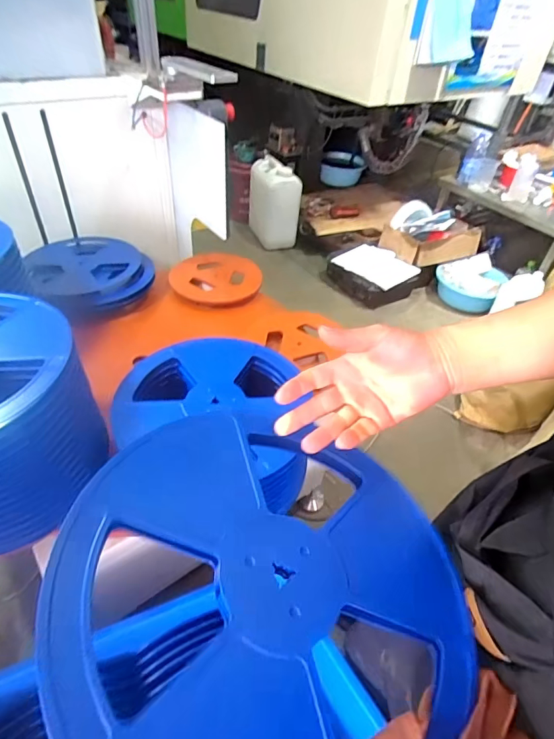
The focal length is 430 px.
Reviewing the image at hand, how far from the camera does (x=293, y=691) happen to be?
285 mm

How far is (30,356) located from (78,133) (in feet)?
2.986

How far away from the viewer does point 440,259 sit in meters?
2.225

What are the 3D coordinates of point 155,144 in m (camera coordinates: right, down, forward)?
(-0.376, -0.694, 1.321)

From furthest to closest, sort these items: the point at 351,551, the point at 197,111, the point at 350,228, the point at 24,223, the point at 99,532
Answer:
the point at 350,228 > the point at 24,223 > the point at 197,111 > the point at 351,551 > the point at 99,532

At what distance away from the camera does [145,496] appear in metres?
0.344

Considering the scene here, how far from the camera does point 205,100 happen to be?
1.110m

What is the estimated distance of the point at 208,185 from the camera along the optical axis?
4.193 feet

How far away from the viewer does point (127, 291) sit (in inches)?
45.99

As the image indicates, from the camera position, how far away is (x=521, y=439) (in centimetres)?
151.7

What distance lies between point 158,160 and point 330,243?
1284 mm

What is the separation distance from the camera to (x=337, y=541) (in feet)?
1.197

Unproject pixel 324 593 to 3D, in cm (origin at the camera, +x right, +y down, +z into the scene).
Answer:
(3.6, 17.1, 32.7)

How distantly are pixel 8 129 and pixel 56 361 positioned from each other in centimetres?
91.2

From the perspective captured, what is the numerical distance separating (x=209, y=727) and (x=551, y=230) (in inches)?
94.93

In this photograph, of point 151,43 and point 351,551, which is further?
point 151,43

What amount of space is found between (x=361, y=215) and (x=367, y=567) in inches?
94.35

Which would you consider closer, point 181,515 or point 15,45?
point 181,515

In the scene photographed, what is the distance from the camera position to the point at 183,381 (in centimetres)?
80.2

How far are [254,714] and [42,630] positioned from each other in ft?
0.466

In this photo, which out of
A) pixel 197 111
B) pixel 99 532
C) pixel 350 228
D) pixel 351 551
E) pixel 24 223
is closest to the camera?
pixel 99 532

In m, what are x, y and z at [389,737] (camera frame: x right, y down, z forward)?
(0.072, 0.235, 0.274)

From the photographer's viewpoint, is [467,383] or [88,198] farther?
[88,198]
